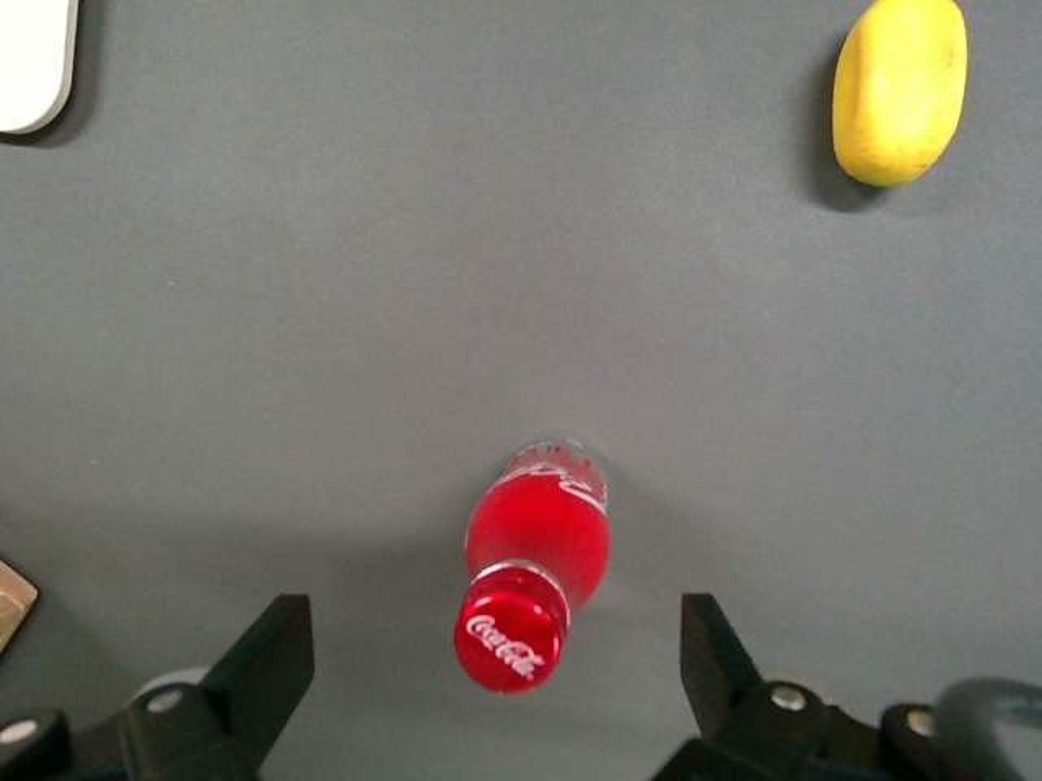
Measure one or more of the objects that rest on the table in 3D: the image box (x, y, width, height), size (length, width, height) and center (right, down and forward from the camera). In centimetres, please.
1. red coca-cola bottle: [454, 441, 155, 252], [4.3, 4.1, 18.8], [1.0, 4.6, 23.9] cm

